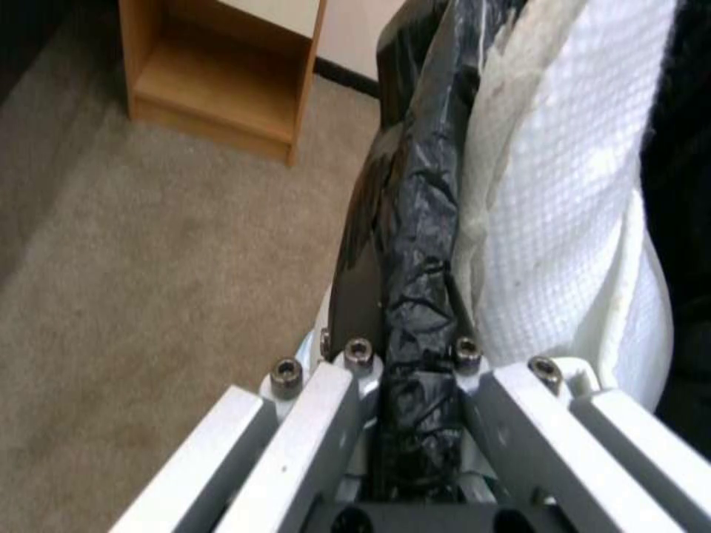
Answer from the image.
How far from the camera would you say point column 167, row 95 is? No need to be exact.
about 0.84 m

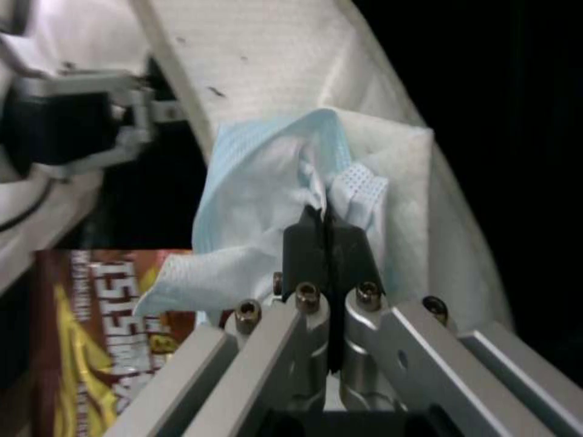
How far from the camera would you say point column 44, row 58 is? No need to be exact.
about 0.44 m

